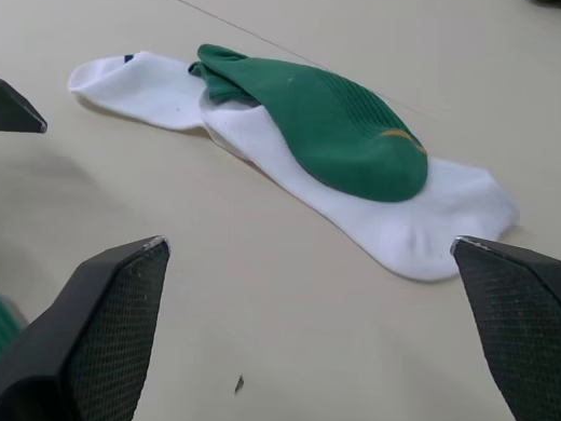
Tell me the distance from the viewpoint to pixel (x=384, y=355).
17.1 cm
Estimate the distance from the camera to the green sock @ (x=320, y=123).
26.6 cm
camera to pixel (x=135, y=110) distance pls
29.7 cm
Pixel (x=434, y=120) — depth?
29.7 cm
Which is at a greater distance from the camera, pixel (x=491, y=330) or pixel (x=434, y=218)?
Pixel (x=434, y=218)
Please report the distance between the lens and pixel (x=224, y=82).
30.3 cm
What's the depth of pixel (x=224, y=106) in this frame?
29.3 cm
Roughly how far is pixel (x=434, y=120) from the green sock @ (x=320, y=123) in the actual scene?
8.9 cm
